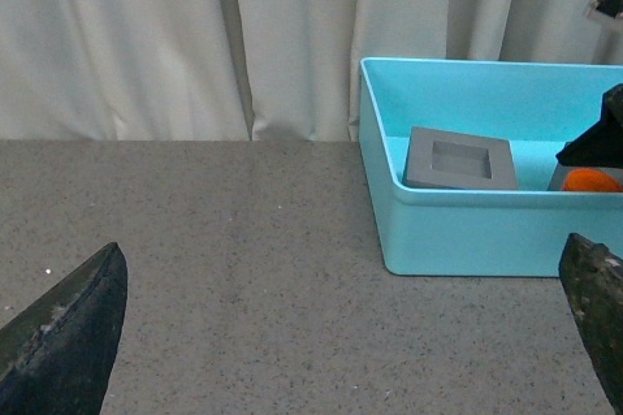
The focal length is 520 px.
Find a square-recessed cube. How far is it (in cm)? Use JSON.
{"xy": [446, 159], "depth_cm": 47.2}
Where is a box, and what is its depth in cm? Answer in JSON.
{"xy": [536, 106], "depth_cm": 61.2}
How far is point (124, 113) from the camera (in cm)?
60.4
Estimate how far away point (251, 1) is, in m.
0.509
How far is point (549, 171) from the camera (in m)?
0.588
